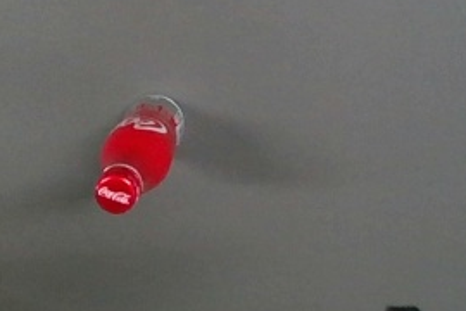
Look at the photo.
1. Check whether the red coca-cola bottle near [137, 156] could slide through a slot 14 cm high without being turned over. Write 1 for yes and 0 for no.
0
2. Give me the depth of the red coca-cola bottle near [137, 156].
About 46.6 cm
